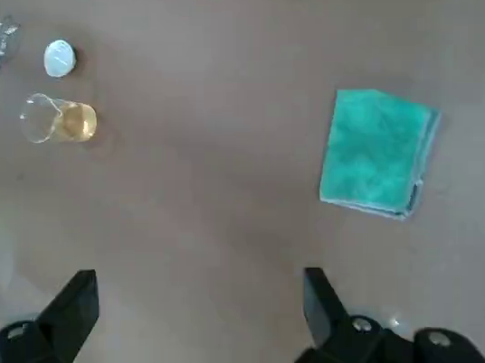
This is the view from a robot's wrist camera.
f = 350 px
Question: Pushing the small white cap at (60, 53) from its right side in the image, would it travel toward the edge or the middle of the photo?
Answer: the edge

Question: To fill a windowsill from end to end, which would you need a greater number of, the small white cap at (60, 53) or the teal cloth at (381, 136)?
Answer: the small white cap

